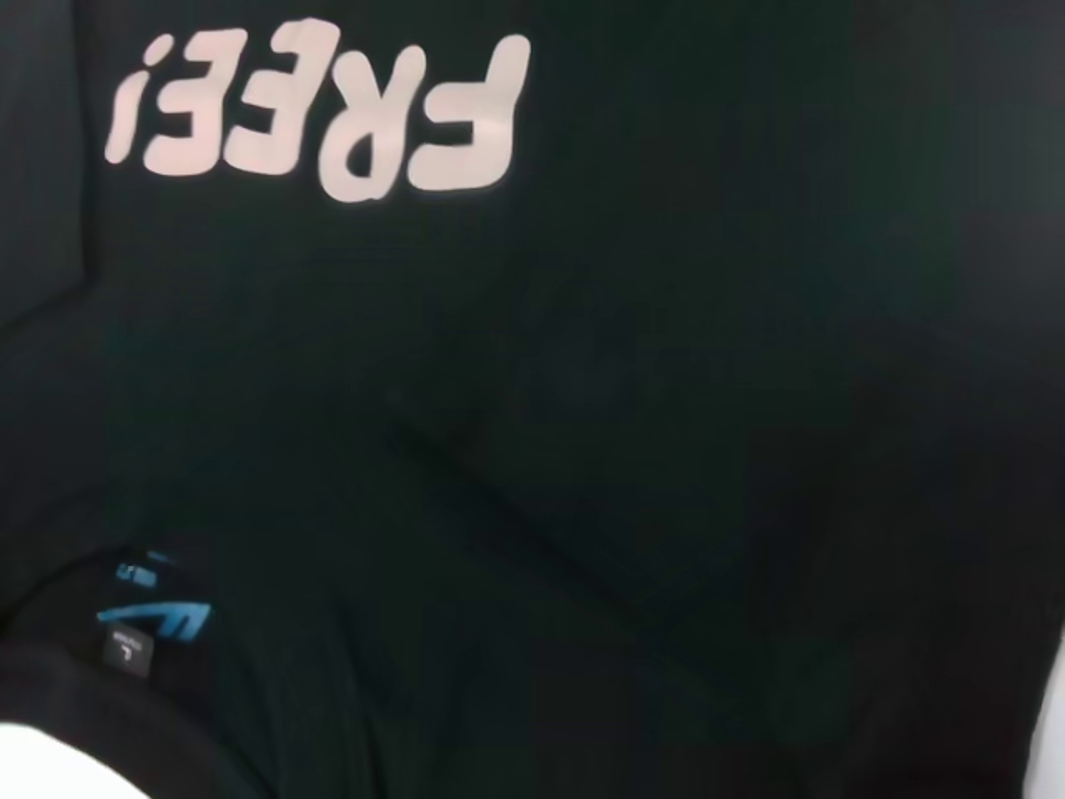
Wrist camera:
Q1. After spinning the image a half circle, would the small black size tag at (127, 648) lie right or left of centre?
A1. Right.

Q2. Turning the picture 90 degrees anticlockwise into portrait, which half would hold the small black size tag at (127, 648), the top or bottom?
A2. Bottom.

